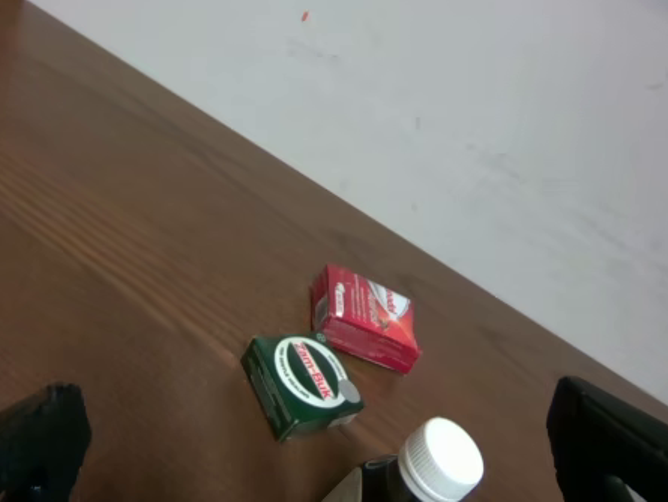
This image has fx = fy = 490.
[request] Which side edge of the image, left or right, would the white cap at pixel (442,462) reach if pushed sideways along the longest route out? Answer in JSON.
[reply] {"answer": "left"}
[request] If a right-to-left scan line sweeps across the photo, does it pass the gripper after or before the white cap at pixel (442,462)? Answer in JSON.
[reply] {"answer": "after"}
